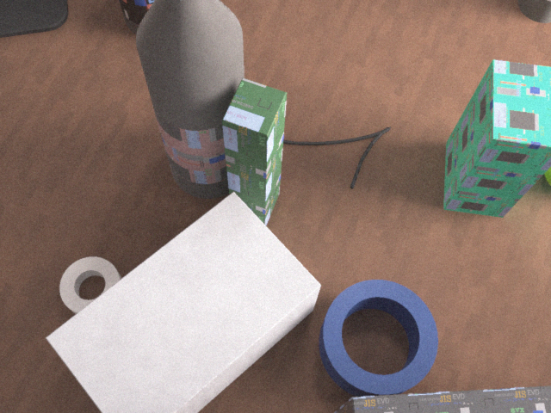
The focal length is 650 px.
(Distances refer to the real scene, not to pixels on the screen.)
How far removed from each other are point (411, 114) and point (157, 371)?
430 mm

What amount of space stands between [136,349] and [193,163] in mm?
193

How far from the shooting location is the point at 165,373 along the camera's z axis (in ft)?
1.832

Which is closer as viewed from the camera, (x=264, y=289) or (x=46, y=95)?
(x=264, y=289)

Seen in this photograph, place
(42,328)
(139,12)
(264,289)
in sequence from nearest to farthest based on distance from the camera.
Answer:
(264,289), (42,328), (139,12)

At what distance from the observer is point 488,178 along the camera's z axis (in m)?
0.650

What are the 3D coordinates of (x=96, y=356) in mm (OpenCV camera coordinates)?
(-155, 131, 562)

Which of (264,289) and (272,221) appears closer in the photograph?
(264,289)

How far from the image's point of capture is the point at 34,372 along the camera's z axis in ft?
2.138

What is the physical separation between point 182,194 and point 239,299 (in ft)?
0.629

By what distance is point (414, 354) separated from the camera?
24.84 inches

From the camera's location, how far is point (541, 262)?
2.333 ft

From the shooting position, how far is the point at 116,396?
0.550m

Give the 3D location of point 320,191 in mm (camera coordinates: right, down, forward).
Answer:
(52, -17, 738)

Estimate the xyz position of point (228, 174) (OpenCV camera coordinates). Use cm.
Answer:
(-4.5, -3.1, 62.2)

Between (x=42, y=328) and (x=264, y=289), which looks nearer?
(x=264, y=289)

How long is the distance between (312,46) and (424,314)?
37.0 cm

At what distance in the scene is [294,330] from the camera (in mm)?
675

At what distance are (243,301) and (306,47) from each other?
1.225ft

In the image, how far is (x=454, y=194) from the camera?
27.33 inches

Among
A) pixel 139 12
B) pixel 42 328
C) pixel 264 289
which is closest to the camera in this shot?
pixel 264 289

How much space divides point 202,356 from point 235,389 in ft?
0.339

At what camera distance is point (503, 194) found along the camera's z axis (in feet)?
2.225
